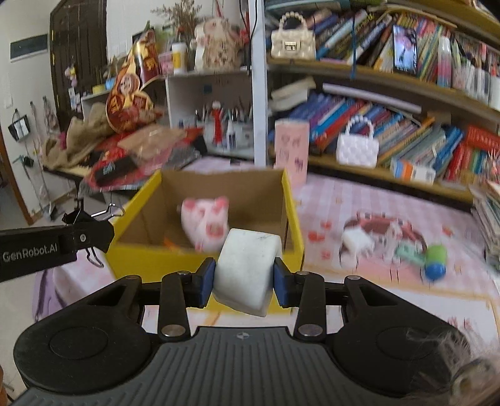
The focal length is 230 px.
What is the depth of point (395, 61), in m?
0.439
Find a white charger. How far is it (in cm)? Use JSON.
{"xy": [356, 244], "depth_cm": 36.8}
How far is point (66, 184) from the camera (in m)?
2.124
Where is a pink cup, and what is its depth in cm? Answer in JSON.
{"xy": [290, 150], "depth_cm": 55.2}
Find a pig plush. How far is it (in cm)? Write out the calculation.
Position in the image: (205, 223)
Endpoints: (181, 225), (228, 224)
Apparent size = √((228 − 181)² + (225 − 224)²) = 47 px
True size ≈ 8.2 cm
Depth = focal length × true size ÷ apparent size = 230 × 8.2 ÷ 47 = 40.1 cm
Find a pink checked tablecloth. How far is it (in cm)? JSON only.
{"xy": [337, 194], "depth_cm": 56.7}
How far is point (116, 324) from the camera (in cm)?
5.4
